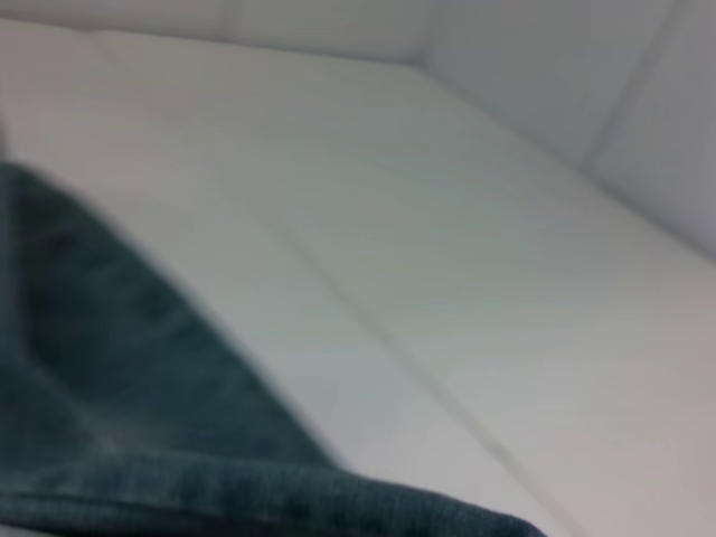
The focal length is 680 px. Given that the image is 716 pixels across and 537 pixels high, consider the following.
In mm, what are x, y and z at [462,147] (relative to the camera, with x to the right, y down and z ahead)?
(141, -179, 986)

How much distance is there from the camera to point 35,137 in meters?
0.58

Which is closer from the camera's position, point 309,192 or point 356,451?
point 356,451

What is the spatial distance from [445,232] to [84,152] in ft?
1.16

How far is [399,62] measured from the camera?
1.22 meters

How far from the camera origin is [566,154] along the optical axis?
1041 mm

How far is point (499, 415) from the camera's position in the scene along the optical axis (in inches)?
18.44

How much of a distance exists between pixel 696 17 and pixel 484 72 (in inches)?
13.06

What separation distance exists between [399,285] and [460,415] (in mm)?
152

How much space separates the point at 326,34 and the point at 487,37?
26.3 cm

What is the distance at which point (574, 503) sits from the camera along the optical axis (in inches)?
16.39

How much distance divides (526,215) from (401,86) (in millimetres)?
434

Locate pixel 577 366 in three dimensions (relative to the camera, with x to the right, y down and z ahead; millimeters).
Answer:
(175, 79, 561)

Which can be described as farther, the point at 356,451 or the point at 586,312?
the point at 586,312

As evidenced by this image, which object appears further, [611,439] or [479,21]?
[479,21]

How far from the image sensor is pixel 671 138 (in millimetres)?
914

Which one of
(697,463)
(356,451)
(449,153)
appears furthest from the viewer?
(449,153)

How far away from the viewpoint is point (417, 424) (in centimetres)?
43.1

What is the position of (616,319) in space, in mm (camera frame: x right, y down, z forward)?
(244, 48, 662)

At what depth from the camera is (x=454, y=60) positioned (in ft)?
3.81

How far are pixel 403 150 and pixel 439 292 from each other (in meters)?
0.34

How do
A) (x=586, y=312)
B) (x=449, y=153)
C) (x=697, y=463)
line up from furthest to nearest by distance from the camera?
(x=449, y=153), (x=586, y=312), (x=697, y=463)

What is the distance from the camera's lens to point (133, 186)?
570mm
